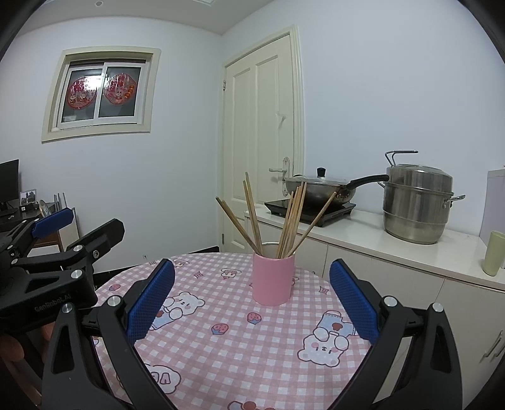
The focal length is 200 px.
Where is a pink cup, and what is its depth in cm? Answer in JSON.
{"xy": [272, 275], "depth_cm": 33.3}
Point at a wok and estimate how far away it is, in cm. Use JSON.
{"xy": [319, 188], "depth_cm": 68.3}
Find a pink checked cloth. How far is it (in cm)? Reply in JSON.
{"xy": [214, 349], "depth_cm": 23.5}
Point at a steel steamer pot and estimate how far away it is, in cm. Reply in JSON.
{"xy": [418, 192], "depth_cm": 41.8}
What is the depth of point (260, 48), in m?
1.236
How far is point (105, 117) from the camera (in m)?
1.186
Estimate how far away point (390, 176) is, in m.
0.536
